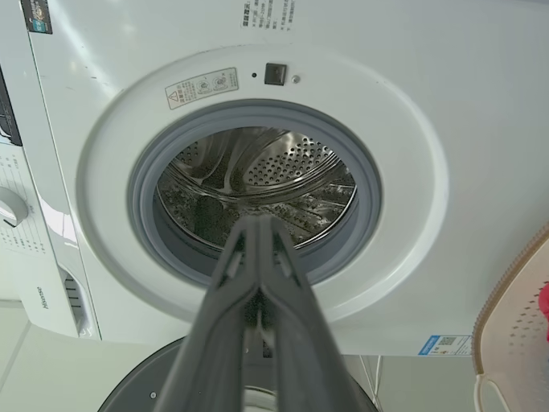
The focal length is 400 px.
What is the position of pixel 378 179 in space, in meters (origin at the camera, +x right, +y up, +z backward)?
(0.133, 0.035, -0.522)

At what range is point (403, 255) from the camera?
1.989ft

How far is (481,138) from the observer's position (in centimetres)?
46.6

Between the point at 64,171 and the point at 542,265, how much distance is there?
0.607m

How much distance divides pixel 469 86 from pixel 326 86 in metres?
0.149

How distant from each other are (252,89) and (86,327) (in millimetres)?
494

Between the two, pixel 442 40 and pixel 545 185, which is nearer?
pixel 442 40

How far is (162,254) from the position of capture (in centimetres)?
58.8

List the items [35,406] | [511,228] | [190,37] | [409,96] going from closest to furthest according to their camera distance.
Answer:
[190,37] → [409,96] → [511,228] → [35,406]

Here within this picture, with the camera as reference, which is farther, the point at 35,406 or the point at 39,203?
the point at 35,406

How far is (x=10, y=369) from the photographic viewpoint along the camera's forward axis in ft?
4.015

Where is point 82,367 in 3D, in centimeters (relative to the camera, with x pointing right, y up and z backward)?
(-63.4, -53.0, -126.0)

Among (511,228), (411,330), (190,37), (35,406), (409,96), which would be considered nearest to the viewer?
(190,37)

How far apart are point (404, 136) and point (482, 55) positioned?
4.50 inches

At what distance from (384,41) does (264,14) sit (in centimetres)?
12.0

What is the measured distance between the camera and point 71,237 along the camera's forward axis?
528 mm

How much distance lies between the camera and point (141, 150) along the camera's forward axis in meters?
0.469

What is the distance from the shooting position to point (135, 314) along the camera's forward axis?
64.1 centimetres

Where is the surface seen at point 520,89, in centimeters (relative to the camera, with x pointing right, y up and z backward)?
(26.1, 12.4, -43.3)

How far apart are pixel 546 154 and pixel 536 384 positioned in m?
0.325

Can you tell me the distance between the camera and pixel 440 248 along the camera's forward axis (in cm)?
57.6

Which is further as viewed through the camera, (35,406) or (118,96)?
(35,406)

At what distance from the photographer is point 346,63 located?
0.415 m
